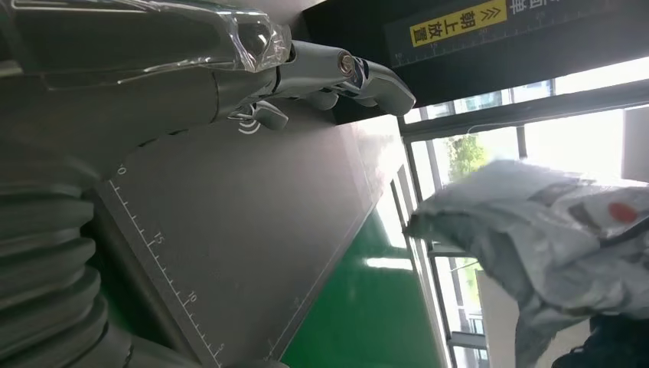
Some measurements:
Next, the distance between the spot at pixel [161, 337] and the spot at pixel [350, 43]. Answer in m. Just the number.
0.278
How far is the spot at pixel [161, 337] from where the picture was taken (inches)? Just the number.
6.7
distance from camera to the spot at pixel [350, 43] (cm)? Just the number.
31.3
